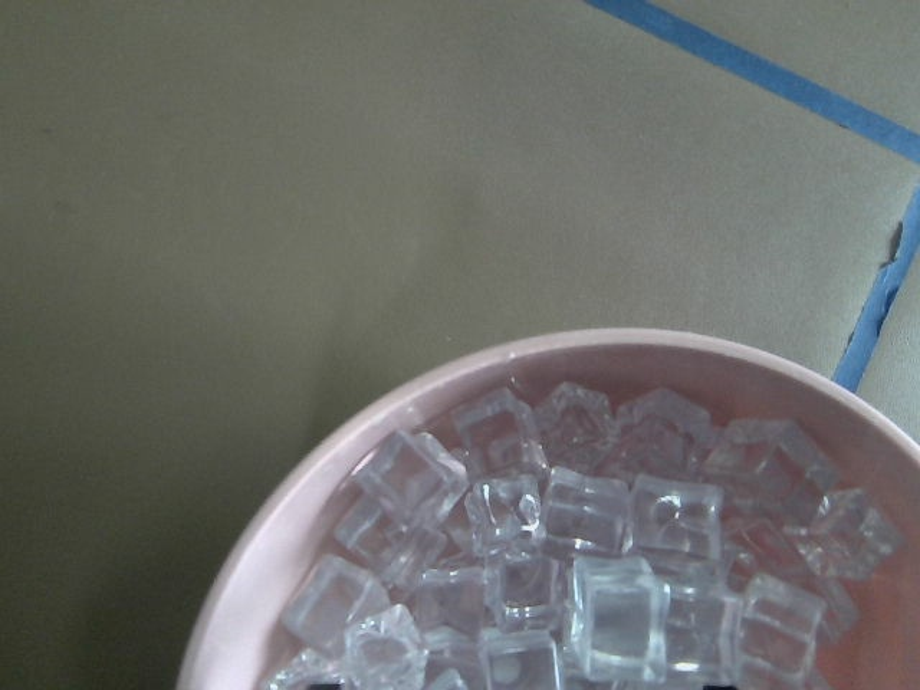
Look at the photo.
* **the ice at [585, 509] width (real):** 25 mm.
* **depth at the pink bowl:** 167 mm.
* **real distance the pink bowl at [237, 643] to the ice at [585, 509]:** 101 mm.
